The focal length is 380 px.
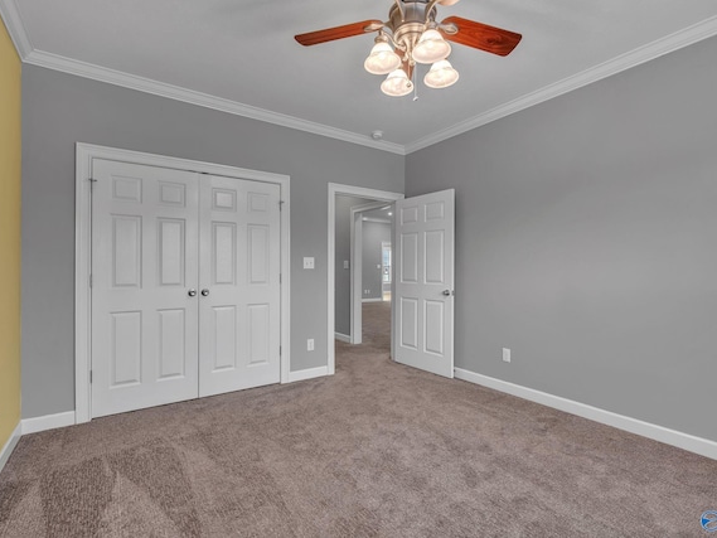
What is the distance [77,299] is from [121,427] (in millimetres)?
988

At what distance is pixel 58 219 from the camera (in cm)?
282

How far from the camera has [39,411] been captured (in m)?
2.76

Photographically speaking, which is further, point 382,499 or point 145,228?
point 145,228

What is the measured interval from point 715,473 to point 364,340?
4410mm

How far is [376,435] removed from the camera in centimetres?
263

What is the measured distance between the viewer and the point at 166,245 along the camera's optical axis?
3.22 meters

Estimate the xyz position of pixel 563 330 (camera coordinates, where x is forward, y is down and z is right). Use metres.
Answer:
(3.05, 0.51, 1.70)

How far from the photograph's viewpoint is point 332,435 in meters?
2.64

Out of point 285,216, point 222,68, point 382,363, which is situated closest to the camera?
point 222,68

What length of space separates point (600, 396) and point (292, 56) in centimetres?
339

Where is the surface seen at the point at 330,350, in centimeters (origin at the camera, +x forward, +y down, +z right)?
(411, 89, -29)

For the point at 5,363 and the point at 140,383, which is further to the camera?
the point at 140,383

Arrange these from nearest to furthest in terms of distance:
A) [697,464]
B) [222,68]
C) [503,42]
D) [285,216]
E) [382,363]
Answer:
[503,42] < [697,464] < [222,68] < [285,216] < [382,363]

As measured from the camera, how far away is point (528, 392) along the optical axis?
328 cm

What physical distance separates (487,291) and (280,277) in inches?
80.9

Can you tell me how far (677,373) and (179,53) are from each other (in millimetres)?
4027

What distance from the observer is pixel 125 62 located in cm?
285

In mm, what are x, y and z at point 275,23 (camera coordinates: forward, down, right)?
(2359, -1516, -509)

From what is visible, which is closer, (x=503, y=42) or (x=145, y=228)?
(x=503, y=42)

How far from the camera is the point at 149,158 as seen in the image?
3153mm

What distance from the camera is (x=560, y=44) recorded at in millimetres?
2485

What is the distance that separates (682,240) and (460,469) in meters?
2.04
